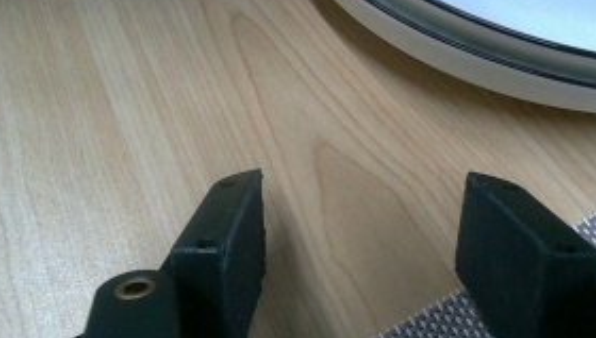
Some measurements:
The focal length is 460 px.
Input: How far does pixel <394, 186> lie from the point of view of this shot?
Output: approx. 11.9 centimetres
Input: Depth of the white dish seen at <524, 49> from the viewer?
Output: approx. 9.4 centimetres
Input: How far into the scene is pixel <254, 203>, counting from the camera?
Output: approx. 8.6 centimetres
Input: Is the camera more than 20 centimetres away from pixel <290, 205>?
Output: no
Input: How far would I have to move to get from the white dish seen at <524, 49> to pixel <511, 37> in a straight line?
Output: approx. 0.4 centimetres
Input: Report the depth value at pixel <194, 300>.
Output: approx. 6.7 centimetres
